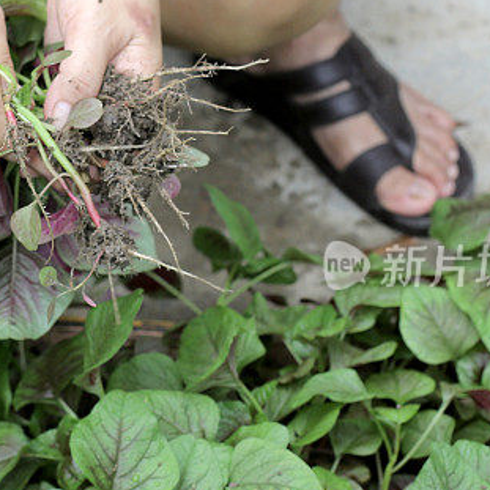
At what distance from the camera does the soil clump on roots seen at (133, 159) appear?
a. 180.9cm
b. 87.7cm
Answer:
b.
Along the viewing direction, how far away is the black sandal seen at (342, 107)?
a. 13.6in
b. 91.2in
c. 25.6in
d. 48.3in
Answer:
d.
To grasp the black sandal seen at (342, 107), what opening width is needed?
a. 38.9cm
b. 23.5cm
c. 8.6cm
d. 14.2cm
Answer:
c.
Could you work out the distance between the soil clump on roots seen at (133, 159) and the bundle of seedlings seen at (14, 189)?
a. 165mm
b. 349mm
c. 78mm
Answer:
c.
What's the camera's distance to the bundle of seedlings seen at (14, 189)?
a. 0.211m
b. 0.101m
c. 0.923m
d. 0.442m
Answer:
c.
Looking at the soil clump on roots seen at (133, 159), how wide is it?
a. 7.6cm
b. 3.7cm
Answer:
a.
